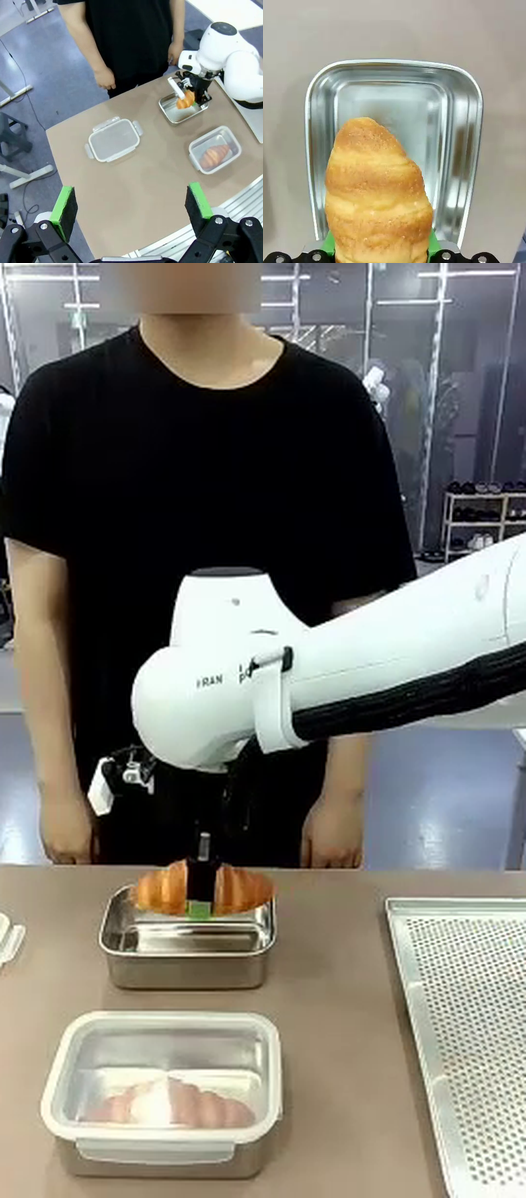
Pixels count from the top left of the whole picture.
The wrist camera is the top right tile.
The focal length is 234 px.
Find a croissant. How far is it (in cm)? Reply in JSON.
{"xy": [377, 203], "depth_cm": 9.4}
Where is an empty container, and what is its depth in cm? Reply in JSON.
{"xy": [393, 84], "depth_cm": 20.2}
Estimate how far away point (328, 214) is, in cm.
10.4
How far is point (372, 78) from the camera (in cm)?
19.6
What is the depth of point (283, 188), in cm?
23.1
